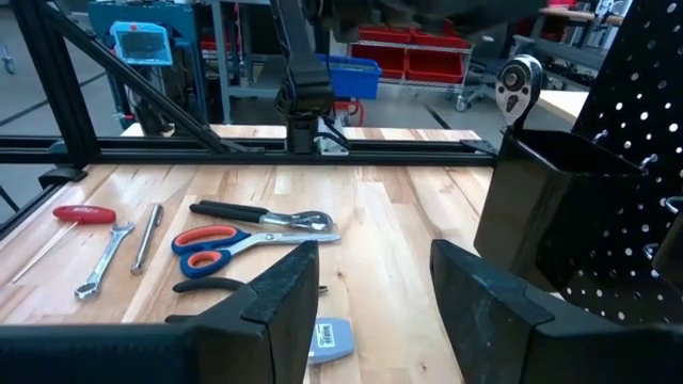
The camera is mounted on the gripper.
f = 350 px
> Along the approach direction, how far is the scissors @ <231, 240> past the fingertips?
The scissors @ <231, 240>: 0.274 metres.
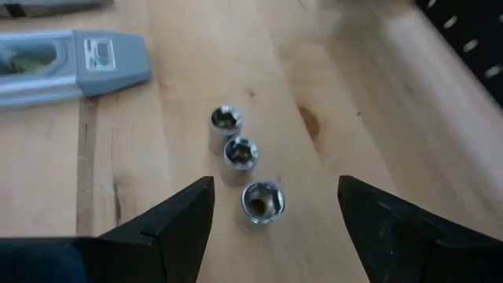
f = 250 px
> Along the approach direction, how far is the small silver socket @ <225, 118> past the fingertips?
The small silver socket @ <225, 118>: 0.031 metres.
